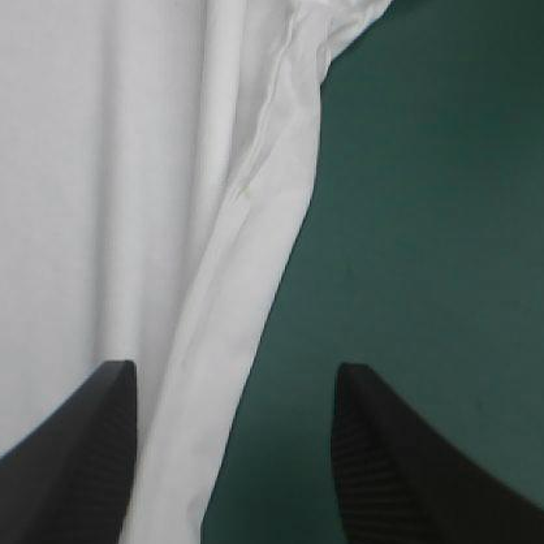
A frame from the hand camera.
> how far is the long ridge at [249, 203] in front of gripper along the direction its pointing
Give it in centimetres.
18.5
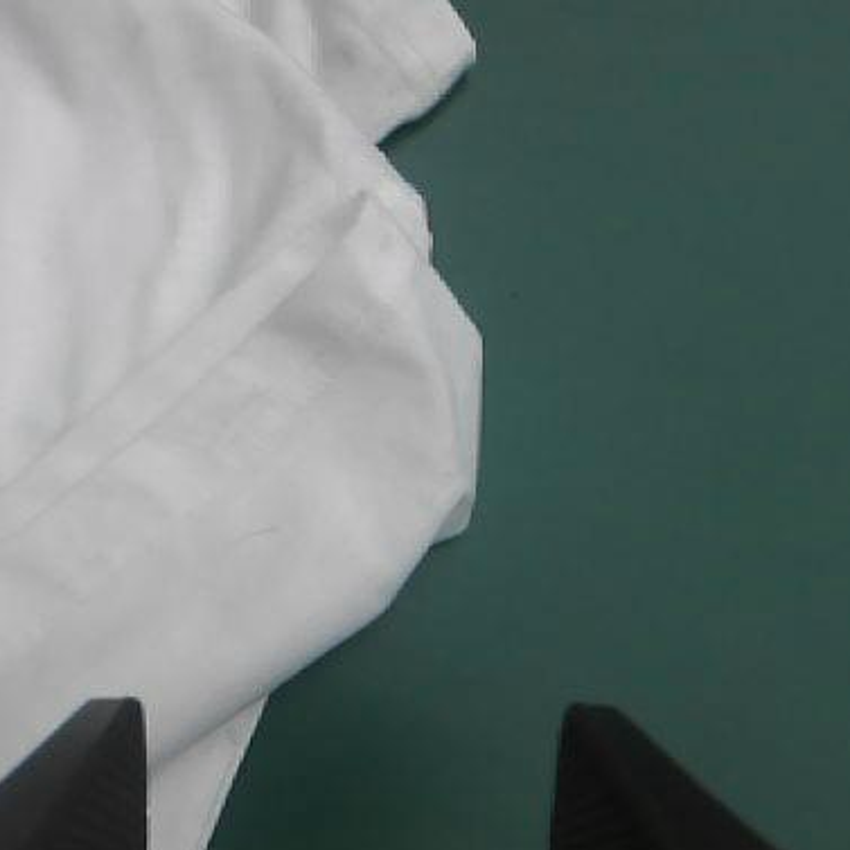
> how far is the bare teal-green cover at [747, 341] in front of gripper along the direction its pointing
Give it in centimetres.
18.7
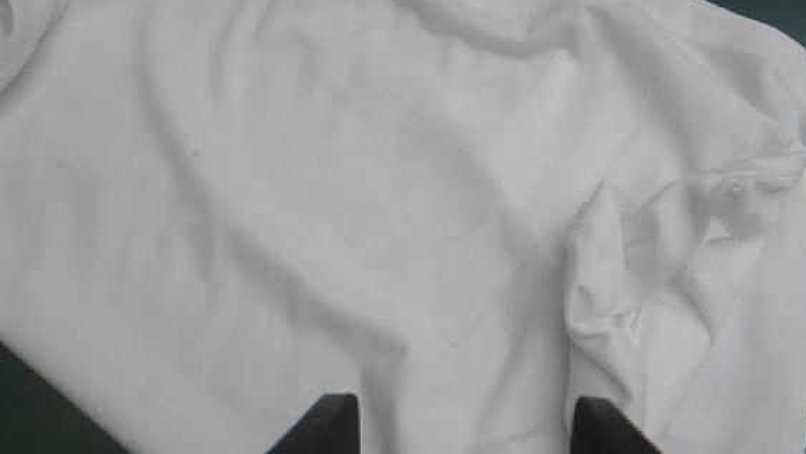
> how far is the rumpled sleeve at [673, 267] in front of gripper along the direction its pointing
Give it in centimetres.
18.0
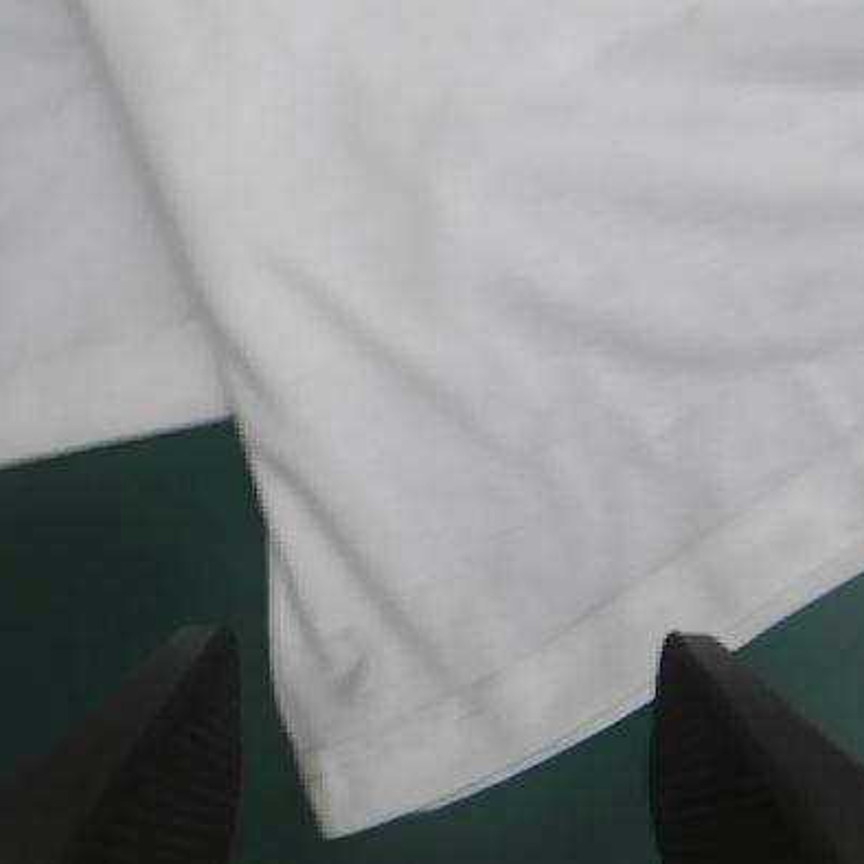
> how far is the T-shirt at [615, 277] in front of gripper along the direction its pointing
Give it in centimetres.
16.5
